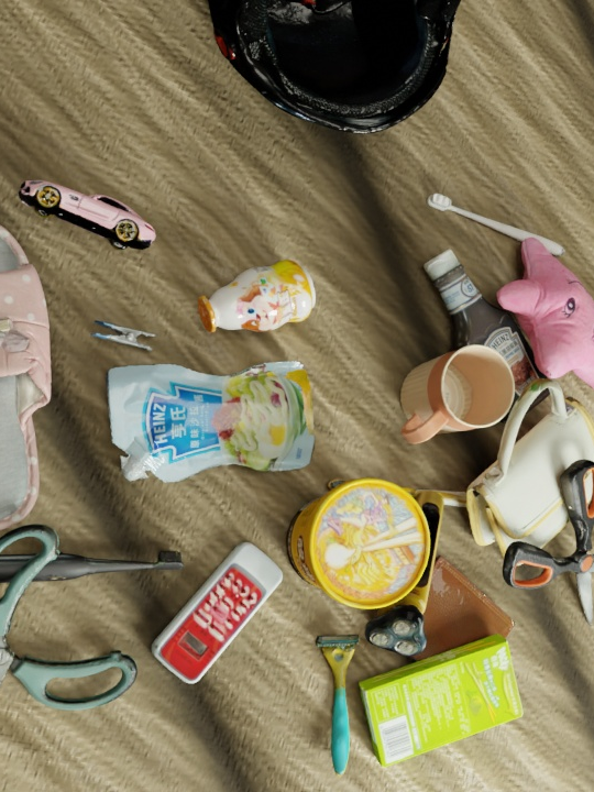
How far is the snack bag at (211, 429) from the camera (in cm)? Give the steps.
Opposite edges: (110, 425), (313, 416)
True size ≈ 19.3 cm
Apparent size = √((313 − 110)² + (425 − 416)²) = 203 px
Focal length ≈ 1010 px
Distance = focal length × true size / apparent size = 1010 × 19.3 / 203 = 96.0 cm
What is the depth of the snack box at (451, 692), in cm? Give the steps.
Opposite edges: (368, 725), (515, 673)
True size ≈ 15.7 cm
Apparent size = √((515 − 368)² + (725 − 673)²) = 156 px
Distance = focal length × true size / apparent size = 1010 × 15.7 / 156 = 101.6 cm
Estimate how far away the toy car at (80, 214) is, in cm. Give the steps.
Opposite edges: (22, 182), (155, 239)
True size ≈ 13.2 cm
Apparent size = √((155 − 22)² + (239 − 182)²) = 145 px
Distance = focal length × true size / apparent size = 1010 × 13.2 / 145 = 91.9 cm
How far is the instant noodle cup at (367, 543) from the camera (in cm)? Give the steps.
Opposite edges: (287, 543), (430, 543)
True size ≈ 13.7 cm
Apparent size = 430 − 287 = 143 px
Distance = focal length × true size / apparent size = 1010 × 13.7 / 143 = 96.8 cm
